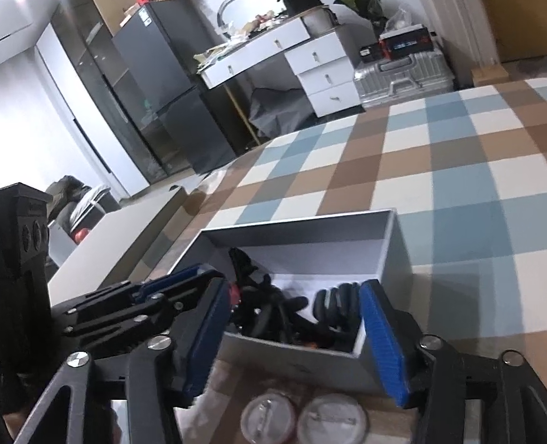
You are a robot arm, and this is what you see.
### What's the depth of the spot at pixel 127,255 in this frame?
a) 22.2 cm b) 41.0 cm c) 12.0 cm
b)

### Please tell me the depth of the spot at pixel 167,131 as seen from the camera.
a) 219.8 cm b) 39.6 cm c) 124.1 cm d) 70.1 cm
a)

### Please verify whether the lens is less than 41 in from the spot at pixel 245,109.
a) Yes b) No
b)

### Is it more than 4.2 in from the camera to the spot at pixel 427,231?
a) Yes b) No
a)

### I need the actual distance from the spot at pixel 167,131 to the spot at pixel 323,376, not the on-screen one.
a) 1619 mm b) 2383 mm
b)

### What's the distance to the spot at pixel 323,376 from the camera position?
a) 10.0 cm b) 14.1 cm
b)

